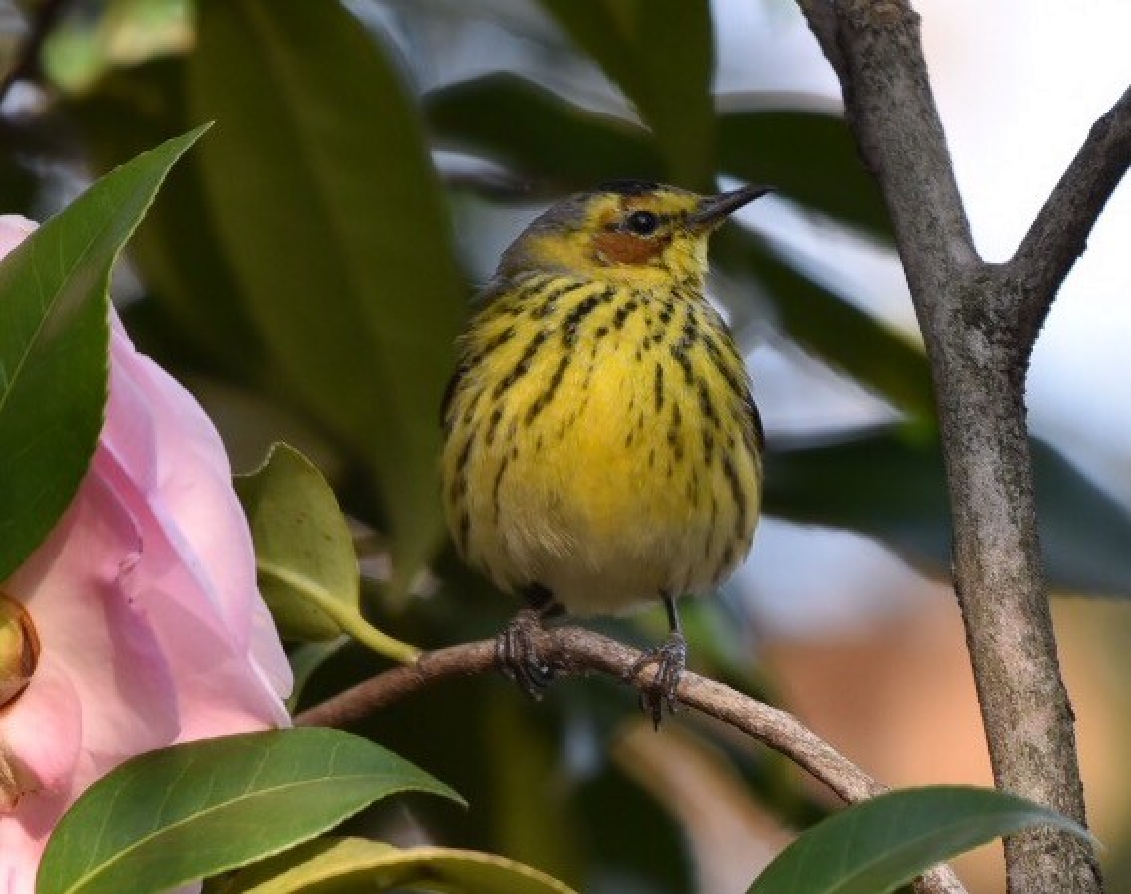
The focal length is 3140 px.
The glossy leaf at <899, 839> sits 395 mm from the camera.
